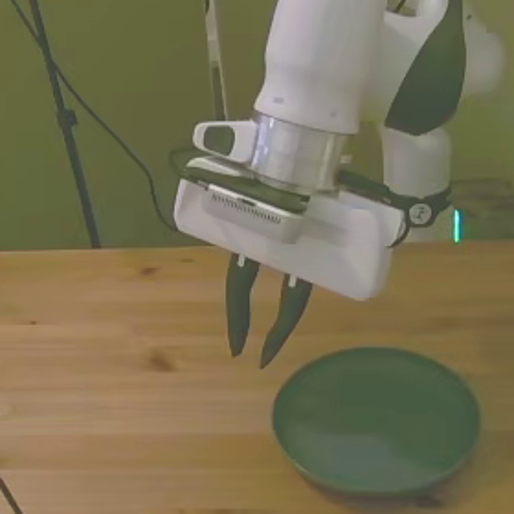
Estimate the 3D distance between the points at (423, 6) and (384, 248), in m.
0.248
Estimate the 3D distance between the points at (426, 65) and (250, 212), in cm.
19.2
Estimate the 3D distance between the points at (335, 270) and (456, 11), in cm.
26.0
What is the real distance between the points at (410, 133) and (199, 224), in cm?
20.6
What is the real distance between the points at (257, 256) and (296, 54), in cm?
17.0
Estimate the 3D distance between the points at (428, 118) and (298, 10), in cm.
15.9
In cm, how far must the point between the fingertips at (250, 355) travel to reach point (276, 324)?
5.1
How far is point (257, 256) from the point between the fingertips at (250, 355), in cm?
10.1
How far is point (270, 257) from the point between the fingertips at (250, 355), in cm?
10.4
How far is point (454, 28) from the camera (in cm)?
61.4
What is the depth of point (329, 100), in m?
0.536
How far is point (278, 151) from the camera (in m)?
0.547
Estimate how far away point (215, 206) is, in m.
0.613
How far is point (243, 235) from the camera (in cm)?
60.7
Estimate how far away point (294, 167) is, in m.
0.549
